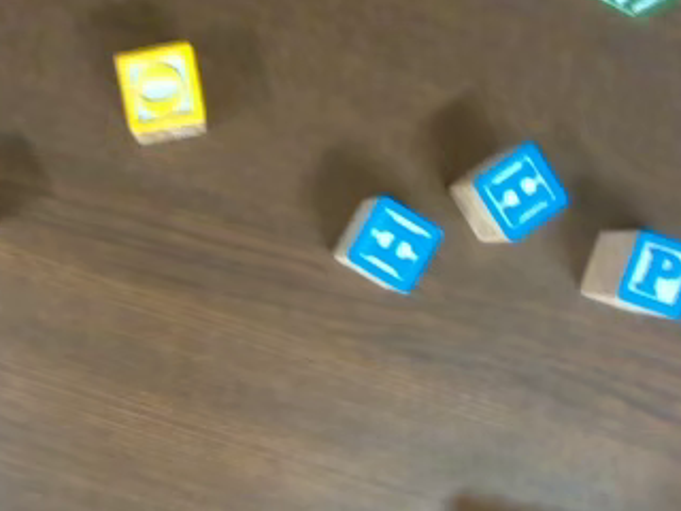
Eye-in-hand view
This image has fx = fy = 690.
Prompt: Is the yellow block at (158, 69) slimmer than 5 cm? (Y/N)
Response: Y

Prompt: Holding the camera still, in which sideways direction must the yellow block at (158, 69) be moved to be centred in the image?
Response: right

